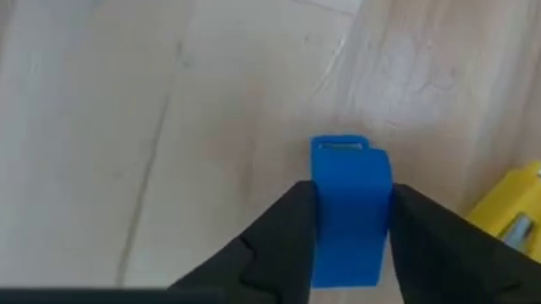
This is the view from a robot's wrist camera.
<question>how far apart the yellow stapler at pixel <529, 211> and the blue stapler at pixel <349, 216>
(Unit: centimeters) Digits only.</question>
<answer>5.1</answer>
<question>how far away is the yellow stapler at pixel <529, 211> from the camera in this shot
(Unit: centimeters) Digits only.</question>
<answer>11.2</answer>
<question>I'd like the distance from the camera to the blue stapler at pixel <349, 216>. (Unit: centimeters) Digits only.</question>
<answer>10.3</answer>
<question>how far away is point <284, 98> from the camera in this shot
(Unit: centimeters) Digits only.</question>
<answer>12.3</answer>
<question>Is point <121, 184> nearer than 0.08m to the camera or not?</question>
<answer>No.</answer>
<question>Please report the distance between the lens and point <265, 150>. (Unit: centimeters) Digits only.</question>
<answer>12.5</answer>
